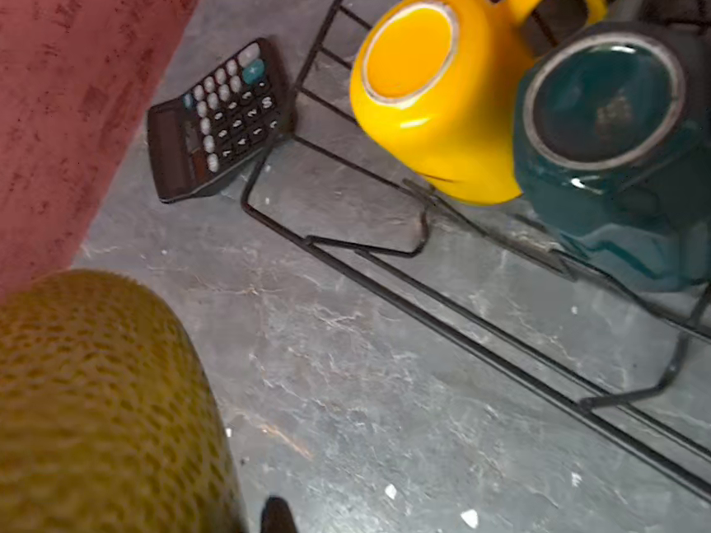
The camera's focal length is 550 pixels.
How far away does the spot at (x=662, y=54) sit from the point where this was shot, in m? 0.201 m
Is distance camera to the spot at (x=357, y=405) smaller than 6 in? No
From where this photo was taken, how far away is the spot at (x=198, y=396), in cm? 9.6 cm
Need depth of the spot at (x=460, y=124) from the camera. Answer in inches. 10.6 in
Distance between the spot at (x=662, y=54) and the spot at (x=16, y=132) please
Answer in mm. 626 mm
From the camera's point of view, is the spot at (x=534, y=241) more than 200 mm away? Yes
